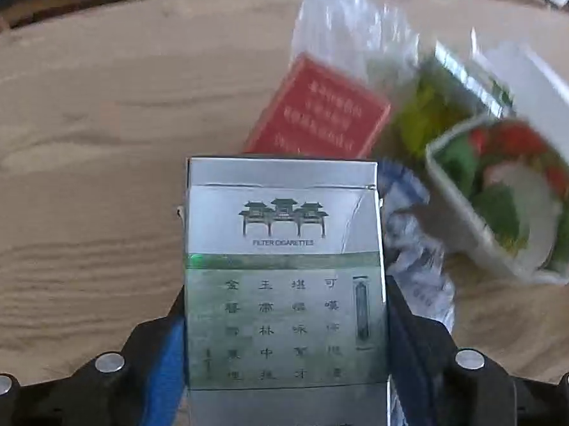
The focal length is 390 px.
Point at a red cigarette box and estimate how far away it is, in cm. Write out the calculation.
Pixel: (316, 113)
Endpoints: (271, 100), (370, 153)
Size in pixels = √((370 - 271)² + (153 - 100)²) = 112 px
True size ≈ 5.4 cm
Depth = focal length · true size / size in pixels = 390 · 5.4 / 112 = 18.8 cm
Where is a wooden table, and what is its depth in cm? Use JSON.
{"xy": [29, 170], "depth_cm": 22.4}
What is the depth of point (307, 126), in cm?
18.6
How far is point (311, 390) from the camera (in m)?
0.096
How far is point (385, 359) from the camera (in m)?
0.100
